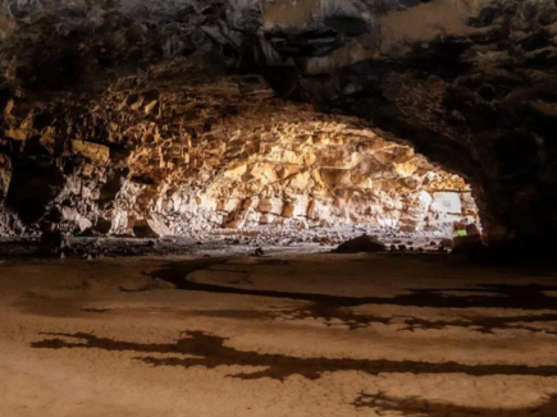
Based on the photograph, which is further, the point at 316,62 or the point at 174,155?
the point at 174,155

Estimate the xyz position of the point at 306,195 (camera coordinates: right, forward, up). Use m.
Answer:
(1.12, 25.66, 0.55)

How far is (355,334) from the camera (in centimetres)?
505

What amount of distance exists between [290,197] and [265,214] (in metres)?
1.18

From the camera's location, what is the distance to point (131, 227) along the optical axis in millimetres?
17991

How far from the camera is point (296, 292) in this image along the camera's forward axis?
729cm

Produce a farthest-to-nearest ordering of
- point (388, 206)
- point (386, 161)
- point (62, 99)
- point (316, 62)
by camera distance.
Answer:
point (388, 206) → point (386, 161) → point (62, 99) → point (316, 62)

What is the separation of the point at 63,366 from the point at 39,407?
79 centimetres

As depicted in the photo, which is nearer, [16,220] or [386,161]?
[16,220]

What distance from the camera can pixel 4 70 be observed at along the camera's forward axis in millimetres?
9957

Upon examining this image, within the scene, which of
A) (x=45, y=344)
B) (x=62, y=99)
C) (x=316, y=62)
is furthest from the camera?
(x=62, y=99)

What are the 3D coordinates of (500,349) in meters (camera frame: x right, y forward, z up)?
(1.55, 4.64, -0.99)

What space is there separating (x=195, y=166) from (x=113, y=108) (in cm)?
520

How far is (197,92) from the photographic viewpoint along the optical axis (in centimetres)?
1228

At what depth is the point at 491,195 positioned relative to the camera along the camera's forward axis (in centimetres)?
1205

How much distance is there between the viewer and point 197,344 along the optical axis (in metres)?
4.62

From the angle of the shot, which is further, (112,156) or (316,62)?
(112,156)

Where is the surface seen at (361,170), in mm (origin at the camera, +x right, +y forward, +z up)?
(3169, 24583, 1459)

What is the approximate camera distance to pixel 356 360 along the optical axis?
428cm

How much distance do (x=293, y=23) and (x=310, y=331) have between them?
15.9 feet

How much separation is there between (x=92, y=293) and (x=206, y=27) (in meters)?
4.45

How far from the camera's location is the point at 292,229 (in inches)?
967

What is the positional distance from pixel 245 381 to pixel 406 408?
0.94 metres
